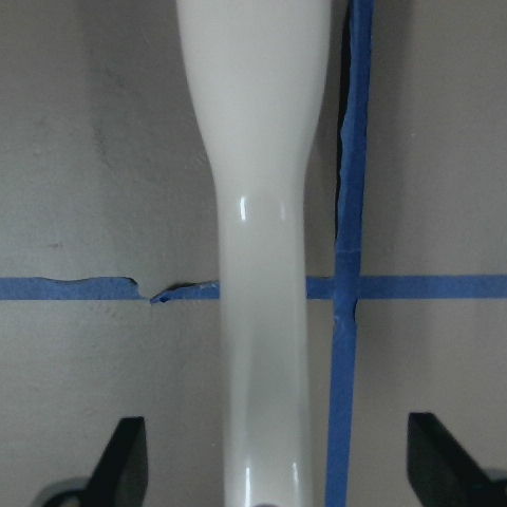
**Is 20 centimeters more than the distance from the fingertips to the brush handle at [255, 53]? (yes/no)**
Yes.

